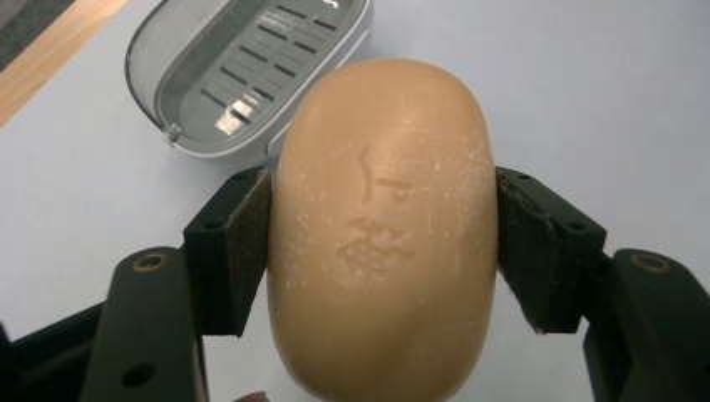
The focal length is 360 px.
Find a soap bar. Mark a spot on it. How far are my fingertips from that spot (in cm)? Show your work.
Where the fingertips would meet: pixel (371, 185), depth: about 10.8 cm
Soap bar: pixel (382, 230), depth: about 8.0 cm
Forward = object depth - fingertip depth = 8.0 - 10.8 = -2.8 cm
Right of the fingertips: about 0.1 cm
Down from the fingertips: about 1.1 cm
Distance = sqrt(forward^2 + right^2 + down^2) = sqrt((-2.8)^2 + 0.1^2 + 1.1^2) = 3.0 cm
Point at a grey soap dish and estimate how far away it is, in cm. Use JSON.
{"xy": [228, 57], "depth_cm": 20.1}
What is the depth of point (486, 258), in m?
0.088
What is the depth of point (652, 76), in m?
0.207
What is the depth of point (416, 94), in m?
0.091
